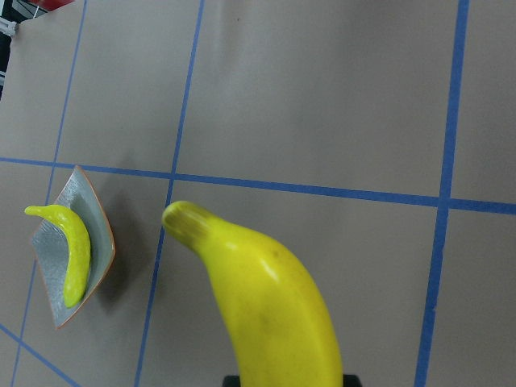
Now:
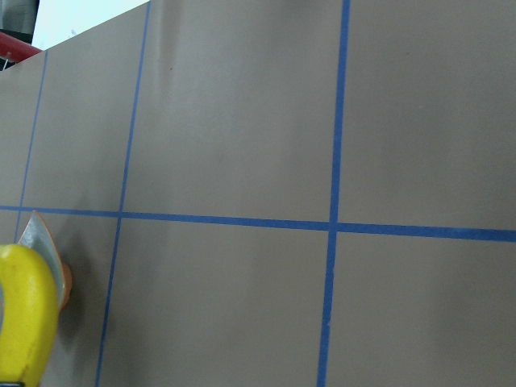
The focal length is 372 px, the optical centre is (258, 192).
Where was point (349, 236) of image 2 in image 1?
[465, 214]
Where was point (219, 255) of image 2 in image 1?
[295, 225]
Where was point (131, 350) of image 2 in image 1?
[183, 320]
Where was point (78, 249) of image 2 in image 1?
[122, 210]
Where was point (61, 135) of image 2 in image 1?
[102, 87]
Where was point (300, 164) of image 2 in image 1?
[403, 130]
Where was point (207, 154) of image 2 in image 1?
[283, 114]
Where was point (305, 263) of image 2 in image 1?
[405, 240]
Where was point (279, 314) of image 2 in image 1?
[368, 294]
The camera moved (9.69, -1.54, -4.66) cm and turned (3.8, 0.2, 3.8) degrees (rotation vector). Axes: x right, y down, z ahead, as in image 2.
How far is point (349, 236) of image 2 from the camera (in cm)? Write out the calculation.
Match in image 1: (465, 214)
Lens distortion: small
With the camera's turn undone = (465, 214) rotated by (-3.8, -0.2, -3.8) degrees = (466, 225)
Disparity in x = 466 − 349 = 117 px
Pixels from centre = 466 − 258 = 208 px
Depth = (focal length × move right − pixels from centre × move ahead) / disparity = (372 × 9.69 − 208 × (-4.66)) / 117 = (3604.68 − (-969.28)) / 117 = 4573.96 / 117 = 39.1 cm
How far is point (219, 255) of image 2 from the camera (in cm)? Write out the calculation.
Match in image 1: (295, 225)
Lens distortion: small
With the camera's turn undone = (295, 225) rotated by (-3.8, -0.2, -3.8) degrees = (297, 248)
Disparity in x = 297 − 219 = 78 px
Pixels from centre = 297 − 258 = 39 px
Depth = (focal length × move right − pixels from centre × move ahead) / disparity = (372 × 9.69 − 39 × (-4.66)) / 78 = (3604.68 − (-181.74)) / 78 = 3786.42 / 78 = 48.5 cm
